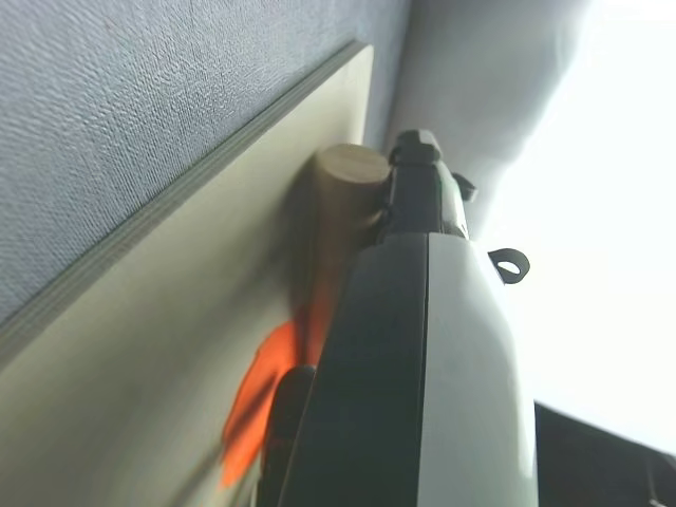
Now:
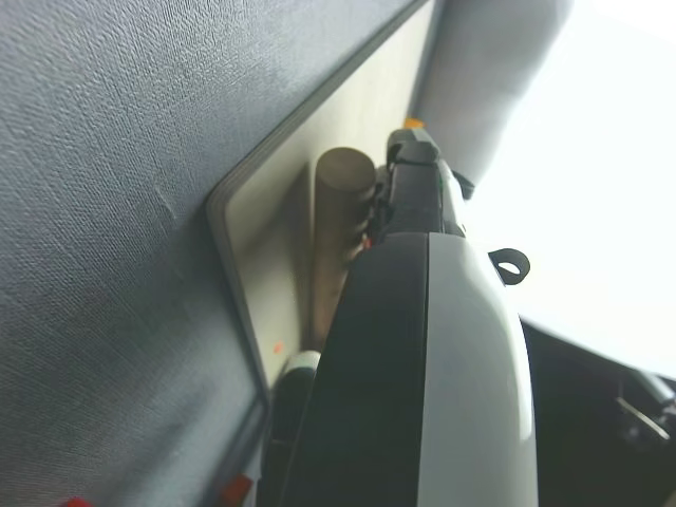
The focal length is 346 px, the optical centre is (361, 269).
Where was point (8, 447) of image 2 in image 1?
out of view
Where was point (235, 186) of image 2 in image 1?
moved
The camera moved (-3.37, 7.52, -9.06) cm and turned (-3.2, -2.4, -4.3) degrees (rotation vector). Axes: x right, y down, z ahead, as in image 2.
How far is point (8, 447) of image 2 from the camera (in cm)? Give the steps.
In image 1: out of view, so can't triangulate
Estimated depth ≈ 7.7 cm
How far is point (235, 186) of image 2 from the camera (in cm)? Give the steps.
In image 1: it moved, so can't triangulate
Estimated depth ≈ 11.1 cm
